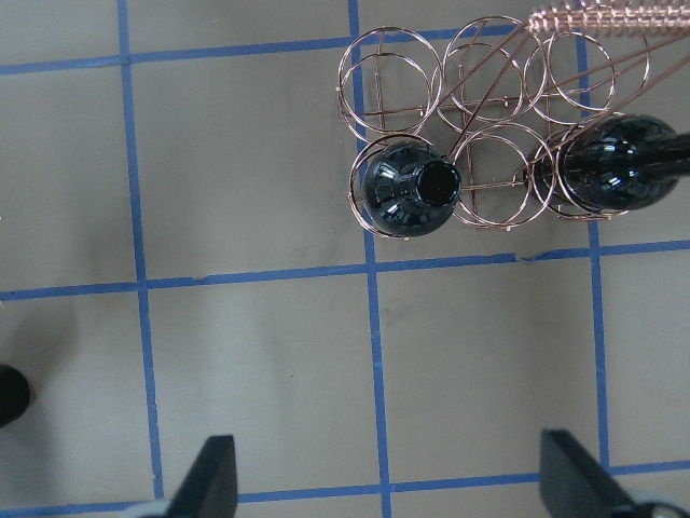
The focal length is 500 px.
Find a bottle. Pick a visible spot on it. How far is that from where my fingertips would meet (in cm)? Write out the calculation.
Where the fingertips would meet: pixel (385, 443), depth ≈ 16.0 cm
Bottle: pixel (411, 183), depth ≈ 28.1 cm
Ahead = object depth − fingertip depth = 28.1 − 16.0 = 12.1 cm
Right of the fingertips ≈ 2.3 cm
Down from the fingertips ≈ -10.0 cm
Total distance = √(ahead² + right² + down²) = √(12.1² + 2.3² + (-10.0)²) = 15.9 cm
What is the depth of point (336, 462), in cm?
53.2
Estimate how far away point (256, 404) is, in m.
0.530
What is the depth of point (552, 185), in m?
0.412
